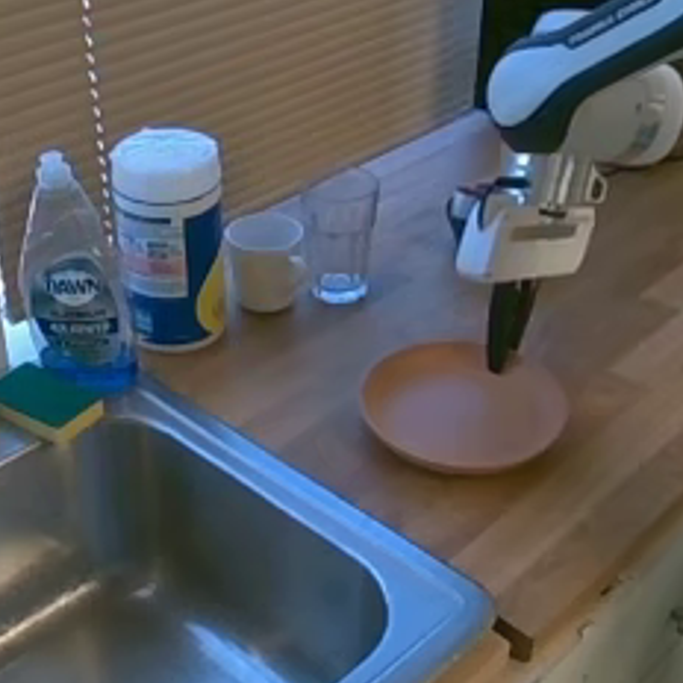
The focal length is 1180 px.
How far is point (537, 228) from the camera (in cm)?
112.0
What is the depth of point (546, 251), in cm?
114.1
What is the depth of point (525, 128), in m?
0.965
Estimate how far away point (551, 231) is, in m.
1.144
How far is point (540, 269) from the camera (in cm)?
114.2
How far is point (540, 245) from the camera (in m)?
1.129
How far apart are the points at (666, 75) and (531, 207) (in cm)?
17.0
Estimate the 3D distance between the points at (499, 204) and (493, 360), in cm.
17.7
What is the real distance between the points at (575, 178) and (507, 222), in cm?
8.2
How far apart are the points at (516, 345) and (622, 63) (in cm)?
35.9
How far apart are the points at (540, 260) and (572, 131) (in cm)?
20.0
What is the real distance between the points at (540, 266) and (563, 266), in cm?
5.0
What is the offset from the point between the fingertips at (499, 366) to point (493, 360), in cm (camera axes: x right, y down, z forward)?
-0.8, -0.7, -1.1
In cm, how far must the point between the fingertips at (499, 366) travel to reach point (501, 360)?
2.0
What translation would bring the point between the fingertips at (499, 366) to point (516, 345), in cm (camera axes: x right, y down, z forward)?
1.6, -2.1, -0.7
